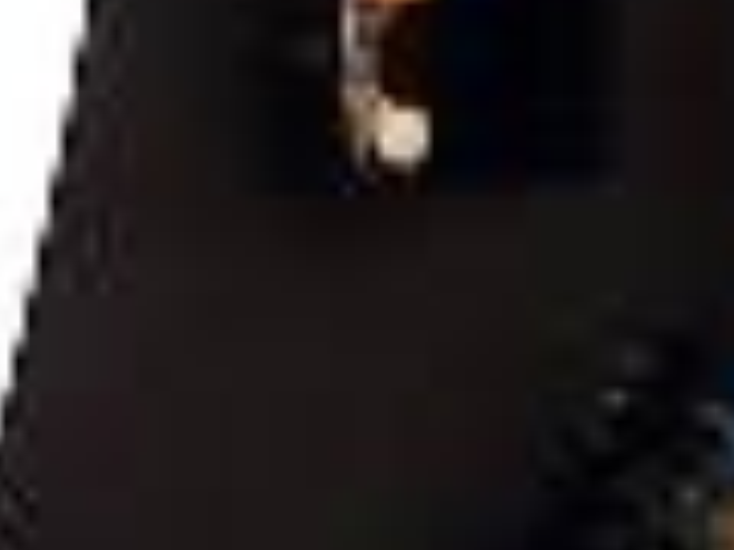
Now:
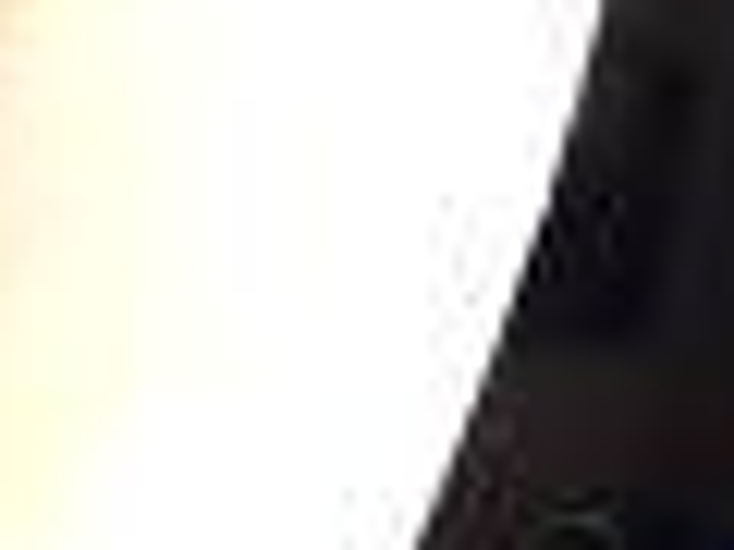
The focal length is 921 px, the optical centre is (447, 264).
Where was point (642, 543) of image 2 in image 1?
[671, 371]
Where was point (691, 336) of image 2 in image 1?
[682, 169]
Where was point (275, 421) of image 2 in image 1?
out of view
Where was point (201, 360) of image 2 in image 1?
out of view
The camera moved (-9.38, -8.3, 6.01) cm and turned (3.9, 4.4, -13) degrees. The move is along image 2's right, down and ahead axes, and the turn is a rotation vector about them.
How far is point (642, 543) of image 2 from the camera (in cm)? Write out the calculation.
Same point in image 1: (671, 371)
Lens distortion: too large to triangulate
Depth by eye: about 129.3 cm
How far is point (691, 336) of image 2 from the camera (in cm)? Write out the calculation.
Same point in image 1: (682, 169)
Lens distortion: small
Without the rotation = (682, 169) rotated by (-3.9, -4.4, 13) degrees = (616, 279)
Disparity in x = 616 - 691 = -75 px
Pixels from centre = 616 - 447 = 169 px
Depth = (focal length * move right - pixels from centre * move ahead) / disparity = (921 * (-9.38) - 169 * 6.01) / (-75) = (-8638.98 - 1015.69) / (-75) = -9654.67 / (-75) = 128.7 cm
